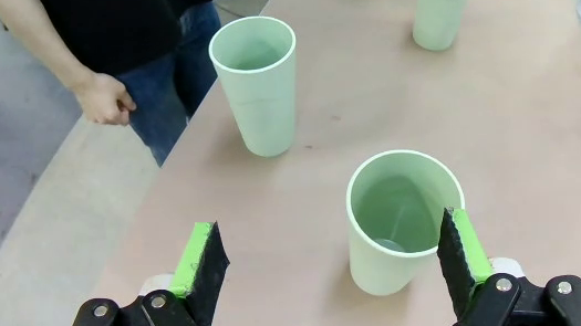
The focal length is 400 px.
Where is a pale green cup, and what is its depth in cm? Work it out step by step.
Location: (252, 49)
Edge pixels: (222, 86), (294, 86)
Apparent size = 294 - 222 = 72 px
Real size ≈ 7.5 cm
Depth = focal length * real size / apparent size = 400 * 7.5 / 72 = 41.7 cm
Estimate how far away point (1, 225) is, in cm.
139.7
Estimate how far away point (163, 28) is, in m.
0.646
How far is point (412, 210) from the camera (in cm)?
34.8
